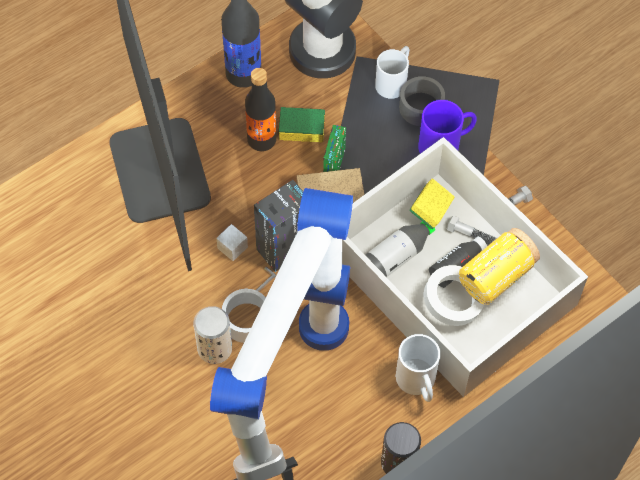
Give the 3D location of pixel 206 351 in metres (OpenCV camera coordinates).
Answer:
(-0.211, 0.207, 2.718)

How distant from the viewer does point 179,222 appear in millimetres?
2626

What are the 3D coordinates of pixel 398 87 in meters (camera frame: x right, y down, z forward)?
(0.162, -0.315, 3.028)

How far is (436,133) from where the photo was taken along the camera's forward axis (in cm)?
288.7

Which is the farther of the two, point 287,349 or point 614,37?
point 614,37

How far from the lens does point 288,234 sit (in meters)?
2.770

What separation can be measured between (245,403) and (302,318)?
1.475 feet

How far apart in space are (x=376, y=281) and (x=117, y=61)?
1.521 metres

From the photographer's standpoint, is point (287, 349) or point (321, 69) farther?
point (321, 69)

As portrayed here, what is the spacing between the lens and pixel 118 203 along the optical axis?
2.934m

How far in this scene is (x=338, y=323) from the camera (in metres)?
2.773

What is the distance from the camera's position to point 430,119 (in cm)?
297.2

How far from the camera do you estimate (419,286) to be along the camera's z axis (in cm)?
284.6

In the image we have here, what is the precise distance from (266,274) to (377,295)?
228 millimetres

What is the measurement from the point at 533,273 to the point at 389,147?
400 millimetres

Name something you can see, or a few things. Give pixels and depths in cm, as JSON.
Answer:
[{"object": "mug", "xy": [392, 72], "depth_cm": 308.3}]

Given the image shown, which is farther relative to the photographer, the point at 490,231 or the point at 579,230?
the point at 579,230

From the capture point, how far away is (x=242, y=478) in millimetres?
2422
